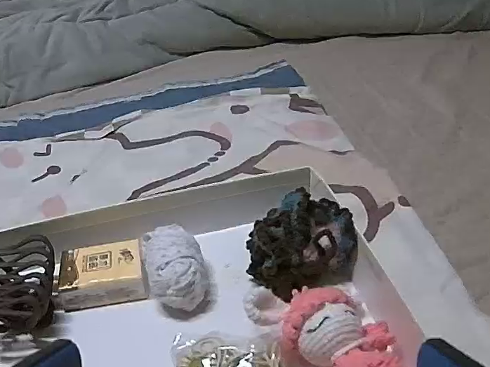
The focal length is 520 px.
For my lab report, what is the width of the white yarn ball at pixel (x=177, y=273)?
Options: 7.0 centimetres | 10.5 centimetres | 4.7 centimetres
4.7 centimetres
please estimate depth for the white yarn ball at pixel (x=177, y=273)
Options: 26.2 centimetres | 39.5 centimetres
39.5 centimetres
